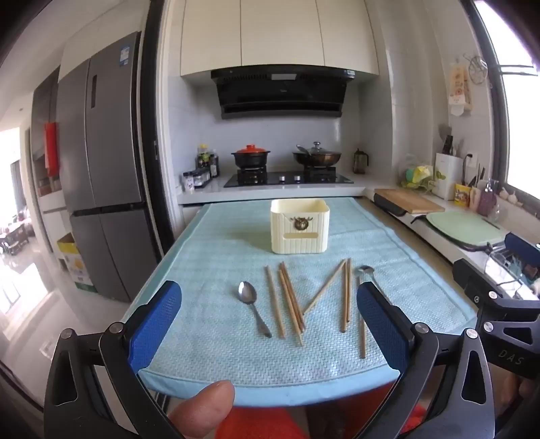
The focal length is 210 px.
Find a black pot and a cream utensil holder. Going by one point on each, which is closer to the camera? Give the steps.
Black pot: pixel (246, 160), depth: about 124.2 cm
Cream utensil holder: pixel (299, 221), depth: about 55.1 cm
Depths: 55.1 < 124.2
Closer to the camera: cream utensil holder
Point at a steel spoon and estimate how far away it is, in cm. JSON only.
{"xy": [246, 290], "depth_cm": 43.0}
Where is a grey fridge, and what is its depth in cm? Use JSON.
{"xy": [115, 236], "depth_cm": 109.4}
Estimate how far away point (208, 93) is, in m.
1.346
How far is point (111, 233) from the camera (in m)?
1.084
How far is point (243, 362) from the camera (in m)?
0.282
